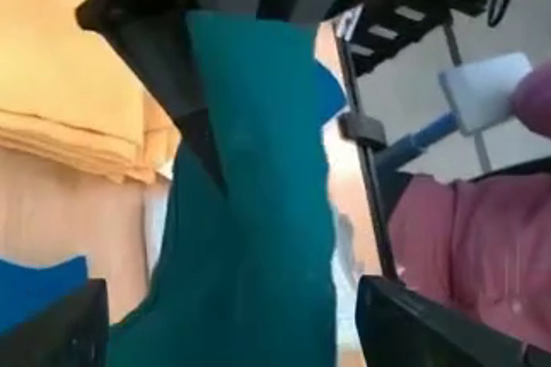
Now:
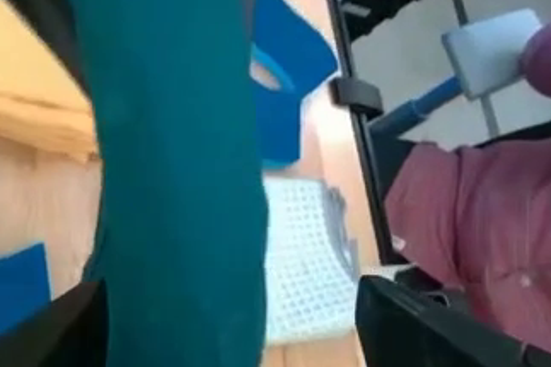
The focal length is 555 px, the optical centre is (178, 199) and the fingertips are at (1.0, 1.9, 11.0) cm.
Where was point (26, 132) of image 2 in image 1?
[70, 155]
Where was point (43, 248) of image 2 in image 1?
[84, 260]
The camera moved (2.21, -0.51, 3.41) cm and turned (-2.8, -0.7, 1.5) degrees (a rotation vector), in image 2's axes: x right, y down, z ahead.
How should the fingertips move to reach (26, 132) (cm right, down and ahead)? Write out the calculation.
In image 1: (70, 155)
Lens distortion: small
Without the rotation = (70, 155) rotated by (2.8, 0.7, -1.5) degrees = (75, 130)
Disparity in x = 75 - 26 = 49 px
Pixels from centre = 75 - 178 = -103 px
Depth = (focal length * move right - pixels from centre * move ahead) / disparity = (555 * 2.21 - (-103) * 3.41) / 49 = (1226.55 - (-351.23)) / 49 = 1577.78 / 49 = 32.2 cm
Right of the camera = (x - centre x) * depth / focal length = (26 - 178) * 32.2 / 555 = -8.8 cm
Down from the camera = (y - centre y) * depth / focal length = (132 - 199) * 32.2 / 555 = -3.9 cm
Offset = (right, down, depth) - fingertips = (-8.8, -3.9, 32.2) - (1.0, 1.9, 11.0) = (-9.8, -5.8, 21.2) cm
Between the fingers? no
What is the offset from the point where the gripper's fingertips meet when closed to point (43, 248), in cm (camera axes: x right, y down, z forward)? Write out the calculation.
In image 1: (84, 260)
Lens distortion: small
Without the rotation = (84, 260) rotated by (2.8, 0.7, -1.5) degrees = (93, 235)
Disparity in x = 93 - 43 = 50 px
Pixels from centre = 93 - 178 = -85 px
Depth = (focal length * move right - pixels from centre * move ahead) / disparity = (555 * 2.21 - (-85) * 3.41) / 50 = (1226.55 - (-289.85)) / 50 = 1516.4 / 50 = 30.3 cm
Right of the camera = (x - centre x) * depth / focal length = (43 - 178) * 30.3 / 555 = -7.4 cm
Down from the camera = (y - centre y) * depth / focal length = (248 - 199) * 30.3 / 555 = 2.7 cm
Offset = (right, down, depth) - fingertips = (-7.4, 2.7, 30.3) - (1.0, 1.9, 11.0) = (-8.4, 0.8, 19.3) cm
Between the fingers? no
